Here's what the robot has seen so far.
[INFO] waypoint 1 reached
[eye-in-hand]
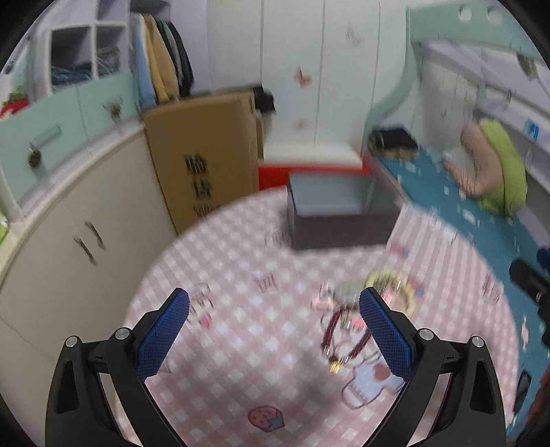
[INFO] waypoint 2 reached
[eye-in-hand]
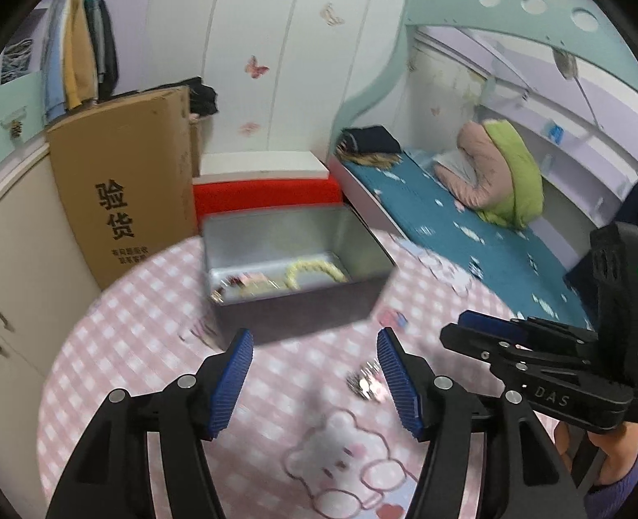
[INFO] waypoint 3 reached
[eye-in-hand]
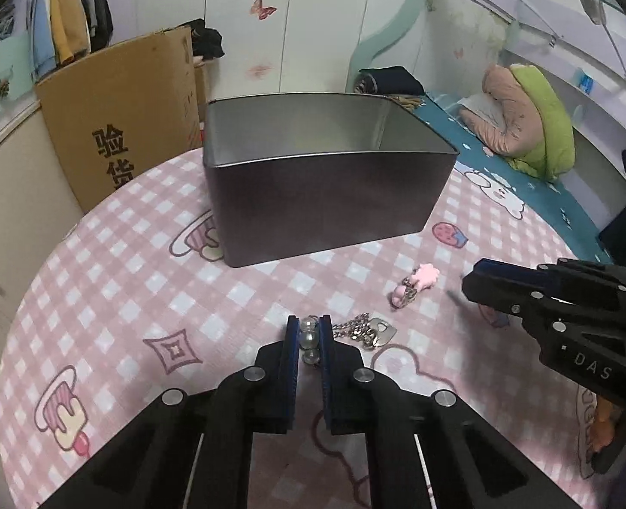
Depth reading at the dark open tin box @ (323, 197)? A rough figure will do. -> About 5 inches
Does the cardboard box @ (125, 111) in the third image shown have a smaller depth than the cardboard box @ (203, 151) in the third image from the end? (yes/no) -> Yes
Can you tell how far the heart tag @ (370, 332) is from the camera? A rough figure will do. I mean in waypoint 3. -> About 5 inches
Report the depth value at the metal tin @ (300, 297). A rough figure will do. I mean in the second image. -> About 7 inches
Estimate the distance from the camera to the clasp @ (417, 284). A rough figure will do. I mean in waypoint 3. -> About 6 inches
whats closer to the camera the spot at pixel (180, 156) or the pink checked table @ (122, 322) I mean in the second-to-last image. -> The pink checked table @ (122, 322)
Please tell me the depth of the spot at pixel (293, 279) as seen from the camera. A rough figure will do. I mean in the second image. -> About 10 inches
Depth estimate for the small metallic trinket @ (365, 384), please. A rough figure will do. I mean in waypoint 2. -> About 8 inches
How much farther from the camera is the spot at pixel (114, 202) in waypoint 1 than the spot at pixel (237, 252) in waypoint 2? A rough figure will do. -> 14 inches
